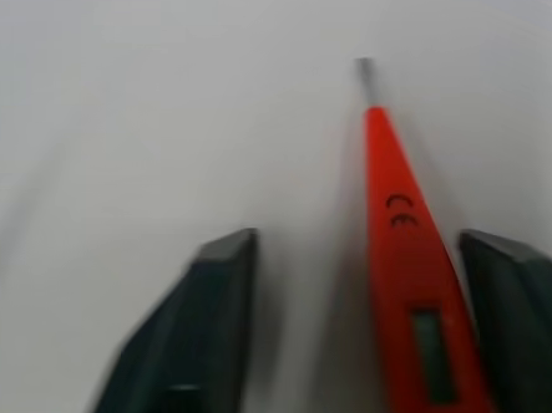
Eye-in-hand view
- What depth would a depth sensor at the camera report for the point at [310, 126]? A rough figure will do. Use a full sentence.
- From the viewpoint of this photo, the point at [310, 126] is 4 in away.
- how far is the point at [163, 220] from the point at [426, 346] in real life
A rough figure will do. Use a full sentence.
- The distance from the point at [426, 346] to the point at [163, 220] is 2 in.
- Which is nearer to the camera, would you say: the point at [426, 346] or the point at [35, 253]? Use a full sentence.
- Looking at the point at [426, 346] and the point at [35, 253], what sits nearer the lens is the point at [426, 346].
